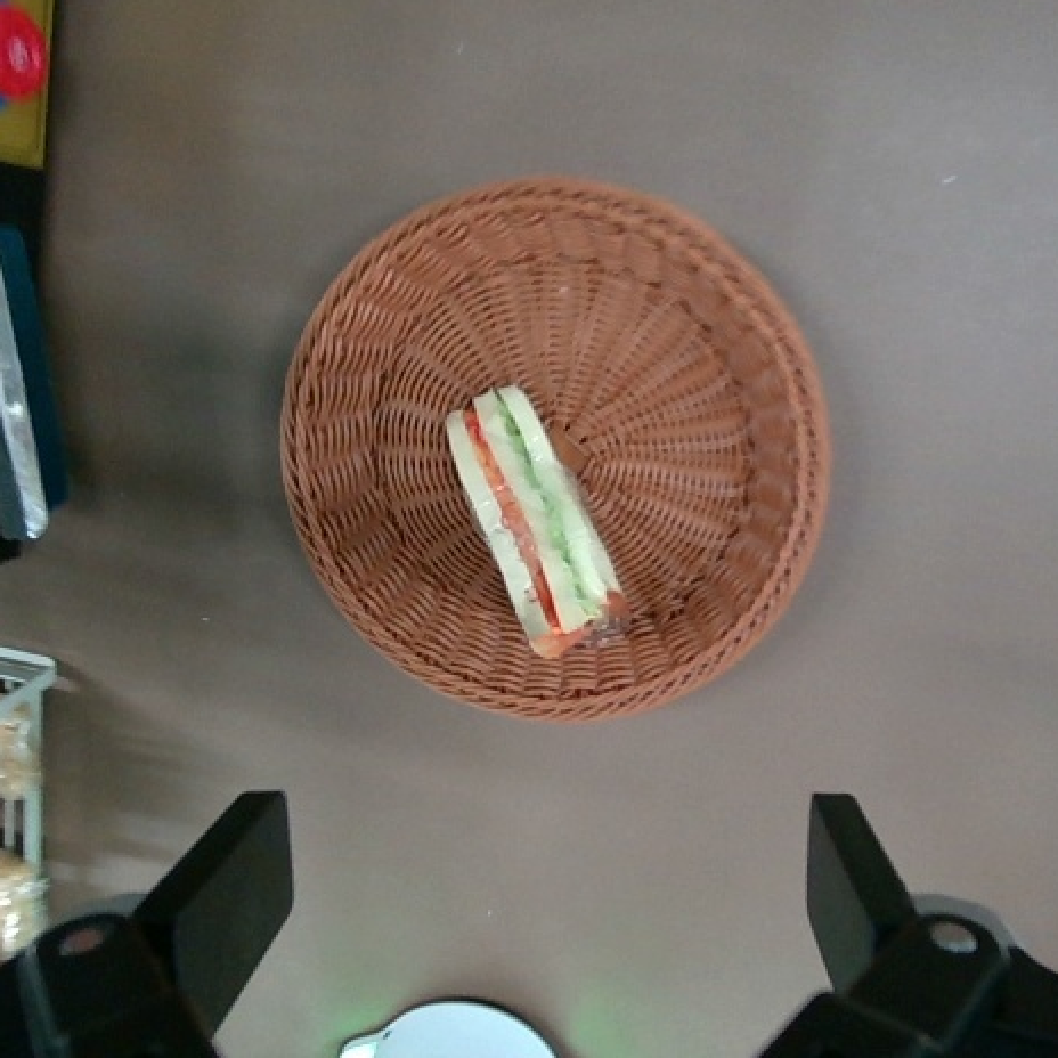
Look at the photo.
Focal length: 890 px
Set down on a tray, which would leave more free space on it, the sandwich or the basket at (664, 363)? the sandwich
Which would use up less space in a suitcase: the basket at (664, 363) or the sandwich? the sandwich
